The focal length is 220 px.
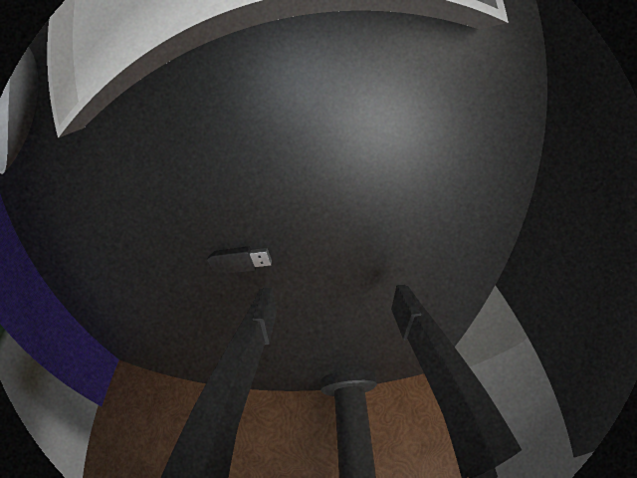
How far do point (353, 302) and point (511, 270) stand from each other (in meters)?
0.527

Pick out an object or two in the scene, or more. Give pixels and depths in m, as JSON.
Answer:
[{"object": "USB stick", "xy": [239, 260], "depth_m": 0.138}]

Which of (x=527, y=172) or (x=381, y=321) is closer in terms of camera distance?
(x=527, y=172)

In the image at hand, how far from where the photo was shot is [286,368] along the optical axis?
0.264 m

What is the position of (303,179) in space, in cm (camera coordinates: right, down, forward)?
(-0.8, -3.3, 11.6)

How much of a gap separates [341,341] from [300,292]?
9.3 cm

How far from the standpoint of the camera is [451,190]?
0.394 ft

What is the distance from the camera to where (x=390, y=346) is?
0.233 meters

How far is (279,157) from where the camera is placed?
4.26 inches

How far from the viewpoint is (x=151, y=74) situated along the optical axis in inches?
2.79

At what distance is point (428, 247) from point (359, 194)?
0.070 meters

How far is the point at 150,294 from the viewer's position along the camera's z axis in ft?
0.567

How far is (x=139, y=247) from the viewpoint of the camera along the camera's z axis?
0.455 ft

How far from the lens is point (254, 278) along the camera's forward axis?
0.518ft

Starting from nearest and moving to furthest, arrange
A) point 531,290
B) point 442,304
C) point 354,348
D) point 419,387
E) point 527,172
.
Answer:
point 527,172, point 442,304, point 354,348, point 419,387, point 531,290

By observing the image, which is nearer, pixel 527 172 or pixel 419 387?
pixel 527 172

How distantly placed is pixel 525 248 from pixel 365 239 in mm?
510

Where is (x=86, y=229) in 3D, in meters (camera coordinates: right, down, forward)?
(-0.229, -0.009, 0.125)
